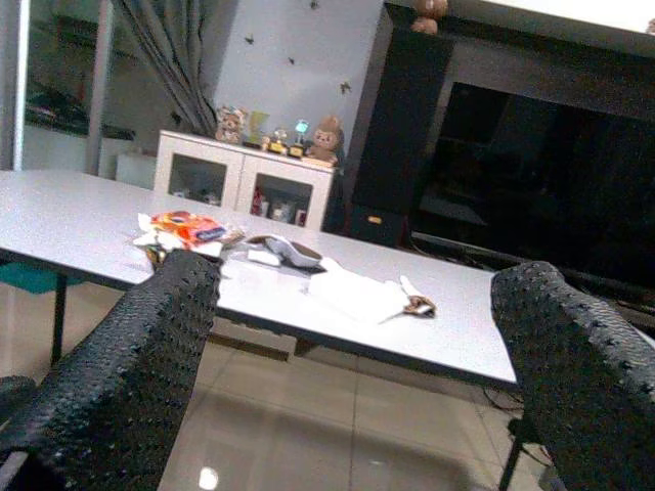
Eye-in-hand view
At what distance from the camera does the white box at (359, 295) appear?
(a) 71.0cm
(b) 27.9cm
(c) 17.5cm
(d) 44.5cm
a
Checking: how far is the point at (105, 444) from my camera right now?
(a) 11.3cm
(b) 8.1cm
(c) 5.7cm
c
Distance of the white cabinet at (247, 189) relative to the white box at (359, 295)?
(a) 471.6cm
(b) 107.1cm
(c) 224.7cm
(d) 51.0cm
b
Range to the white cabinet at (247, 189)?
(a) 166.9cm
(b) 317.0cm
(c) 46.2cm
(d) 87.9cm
a
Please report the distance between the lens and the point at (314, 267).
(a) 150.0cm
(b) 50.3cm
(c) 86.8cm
c
